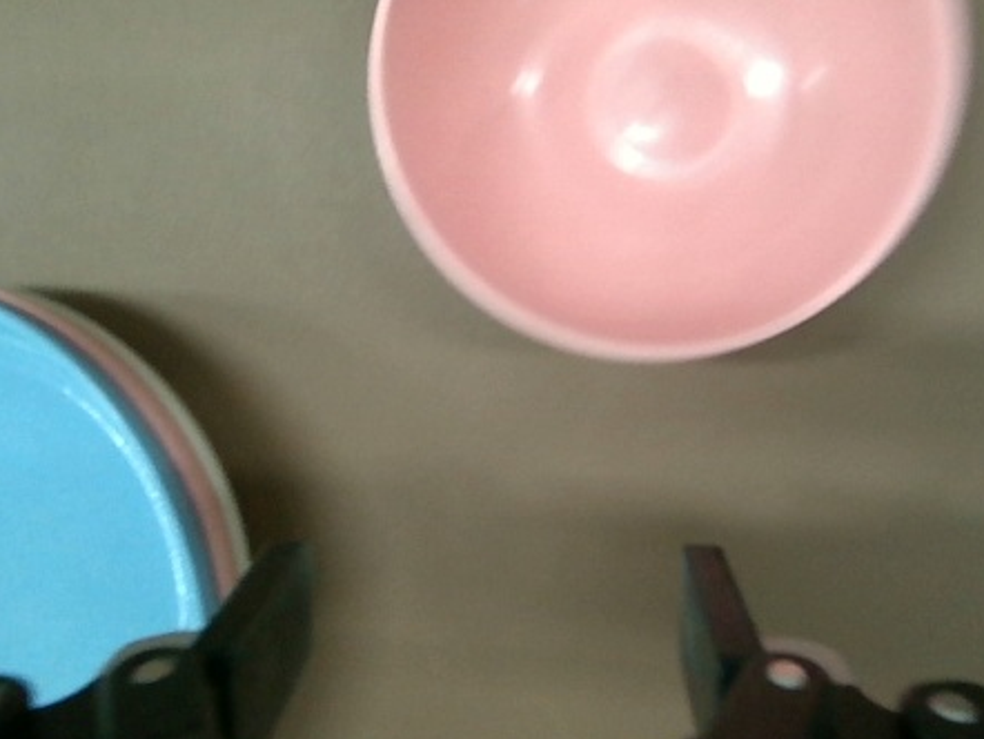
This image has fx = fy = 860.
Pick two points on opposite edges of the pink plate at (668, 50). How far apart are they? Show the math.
Physical size ≈ 14.0 cm
Edge pixels: (370, 61), (967, 61)
Apparent size = 967 − 370 = 597 px
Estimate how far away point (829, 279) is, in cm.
19.3
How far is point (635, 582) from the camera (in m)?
0.255
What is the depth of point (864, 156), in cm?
20.8
